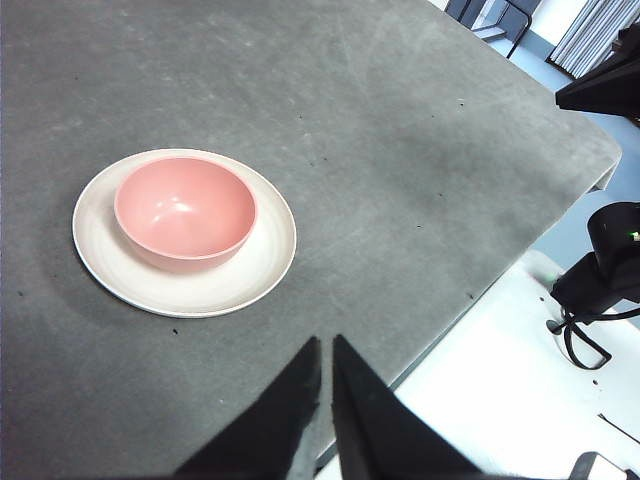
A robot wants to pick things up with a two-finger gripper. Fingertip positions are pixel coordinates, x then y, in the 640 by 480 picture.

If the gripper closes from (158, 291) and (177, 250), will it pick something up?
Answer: Yes

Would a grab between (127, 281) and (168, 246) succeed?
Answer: Yes

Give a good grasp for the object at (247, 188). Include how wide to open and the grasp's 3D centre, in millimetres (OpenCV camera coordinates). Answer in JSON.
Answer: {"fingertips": [[112, 182], [159, 218]], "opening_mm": 61, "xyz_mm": [-186, -39, 441]}

